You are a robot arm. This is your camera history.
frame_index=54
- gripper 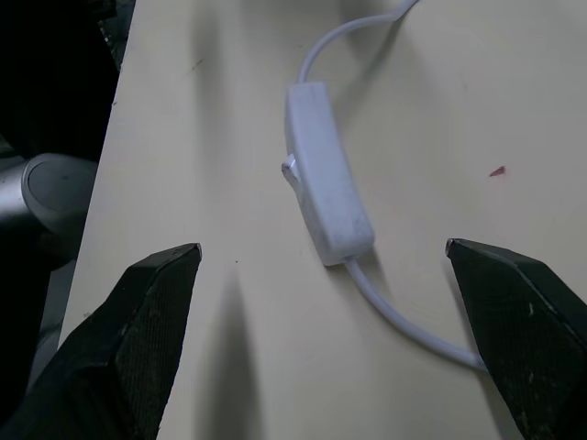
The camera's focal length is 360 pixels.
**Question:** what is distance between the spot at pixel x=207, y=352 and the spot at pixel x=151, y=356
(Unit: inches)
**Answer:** 2.2 inches

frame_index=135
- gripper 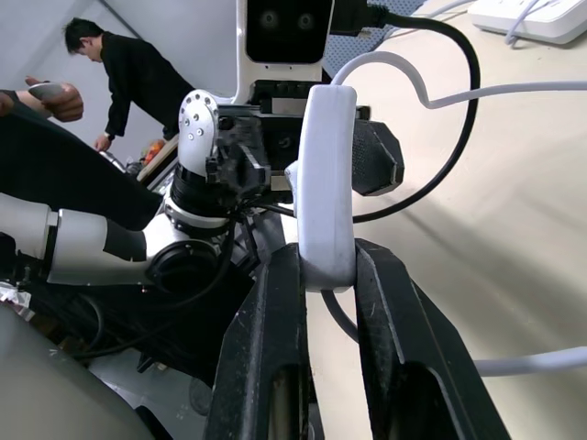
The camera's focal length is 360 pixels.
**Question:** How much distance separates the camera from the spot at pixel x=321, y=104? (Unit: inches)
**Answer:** 3.7 inches

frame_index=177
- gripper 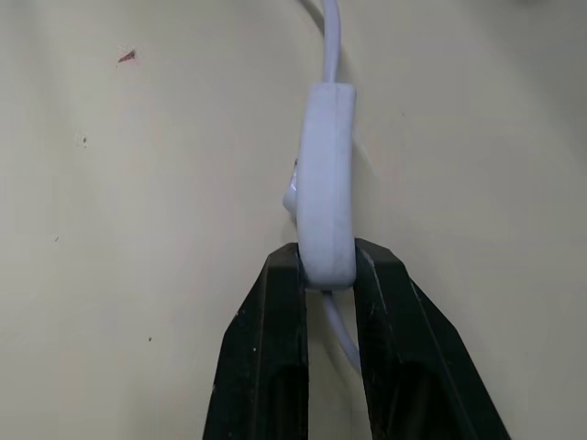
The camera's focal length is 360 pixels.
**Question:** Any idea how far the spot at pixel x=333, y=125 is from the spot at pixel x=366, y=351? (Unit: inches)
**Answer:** 2.1 inches

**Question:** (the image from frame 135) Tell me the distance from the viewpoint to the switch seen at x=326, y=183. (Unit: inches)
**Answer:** 3.5 inches

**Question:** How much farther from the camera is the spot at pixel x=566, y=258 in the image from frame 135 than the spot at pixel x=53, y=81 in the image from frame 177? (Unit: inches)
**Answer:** 3.0 inches

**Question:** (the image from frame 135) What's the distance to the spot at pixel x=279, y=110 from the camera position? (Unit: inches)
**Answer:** 7.6 inches

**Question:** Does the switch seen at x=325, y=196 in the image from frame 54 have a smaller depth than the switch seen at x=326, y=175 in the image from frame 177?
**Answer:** no

